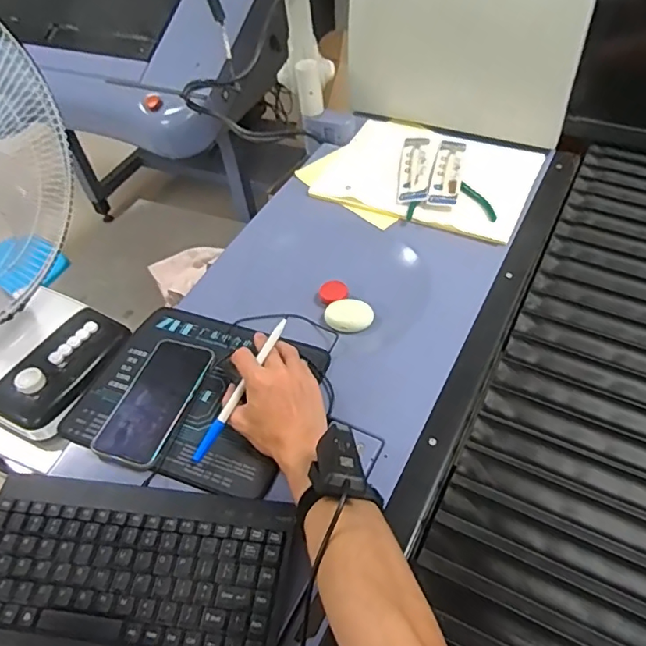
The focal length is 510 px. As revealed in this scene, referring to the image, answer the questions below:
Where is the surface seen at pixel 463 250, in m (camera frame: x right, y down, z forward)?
(0.195, -0.098, 0.717)

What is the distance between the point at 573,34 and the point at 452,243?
35.0 cm

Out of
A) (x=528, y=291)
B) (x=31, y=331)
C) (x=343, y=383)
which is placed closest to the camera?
(x=343, y=383)

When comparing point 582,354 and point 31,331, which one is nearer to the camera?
point 582,354

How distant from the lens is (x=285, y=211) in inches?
30.66

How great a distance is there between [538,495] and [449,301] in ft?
0.88

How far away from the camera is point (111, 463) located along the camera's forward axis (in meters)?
0.53

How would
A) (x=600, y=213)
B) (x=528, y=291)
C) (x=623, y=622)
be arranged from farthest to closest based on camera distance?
(x=600, y=213), (x=528, y=291), (x=623, y=622)

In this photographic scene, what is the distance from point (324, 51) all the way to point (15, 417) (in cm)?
124.4

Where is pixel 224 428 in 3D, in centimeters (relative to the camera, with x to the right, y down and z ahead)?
(-10.3, 11.2, 53.3)

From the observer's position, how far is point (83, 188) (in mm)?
2177

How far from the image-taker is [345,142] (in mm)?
922

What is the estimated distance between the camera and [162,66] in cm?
143.3

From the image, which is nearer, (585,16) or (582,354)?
(582,354)

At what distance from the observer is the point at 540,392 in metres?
0.56

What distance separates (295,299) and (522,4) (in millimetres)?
549

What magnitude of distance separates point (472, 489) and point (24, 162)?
76.0 cm

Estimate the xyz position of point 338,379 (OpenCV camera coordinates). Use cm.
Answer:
(1.8, 6.7, 59.0)

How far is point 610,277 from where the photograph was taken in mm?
678

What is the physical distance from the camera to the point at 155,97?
138.2 centimetres

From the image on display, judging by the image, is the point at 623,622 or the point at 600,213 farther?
the point at 600,213

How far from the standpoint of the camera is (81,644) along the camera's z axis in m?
0.41

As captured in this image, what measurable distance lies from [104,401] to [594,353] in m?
0.57
